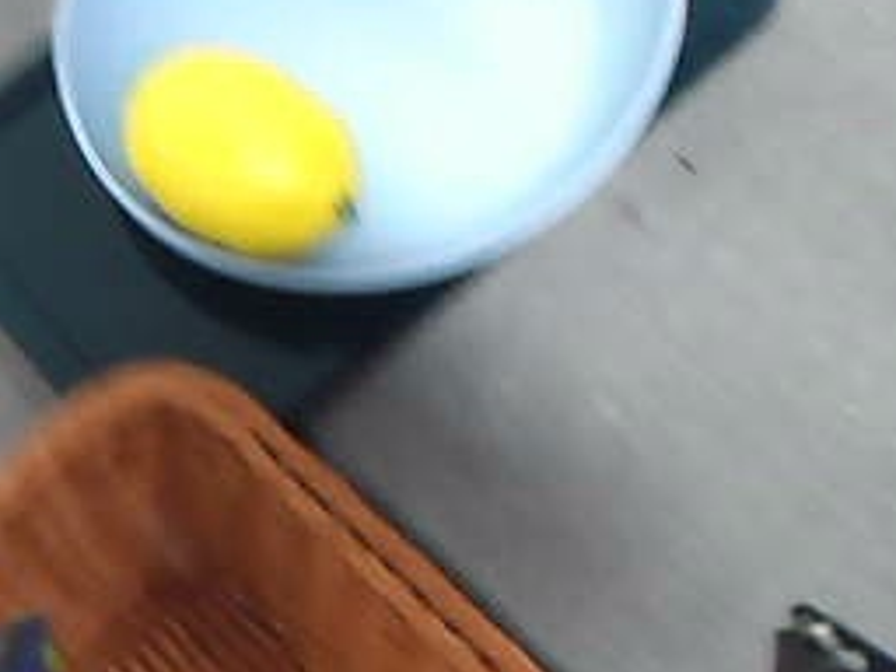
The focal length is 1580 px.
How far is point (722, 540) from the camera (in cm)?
44.7
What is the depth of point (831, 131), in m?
0.498
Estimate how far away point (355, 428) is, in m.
0.477
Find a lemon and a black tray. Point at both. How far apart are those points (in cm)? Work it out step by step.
Lemon: at (236, 148), depth ≈ 46.1 cm
Black tray: at (5, 194), depth ≈ 52.8 cm
Gap across the image ≈ 8.4 cm
Depth gap = 52.8 - 46.1 = 6.7 cm
Straight-line distance = sqrt(gap across the image^2 + depth gap^2) = sqrt(8.4^2 + 6.7^2) = 10.7 cm
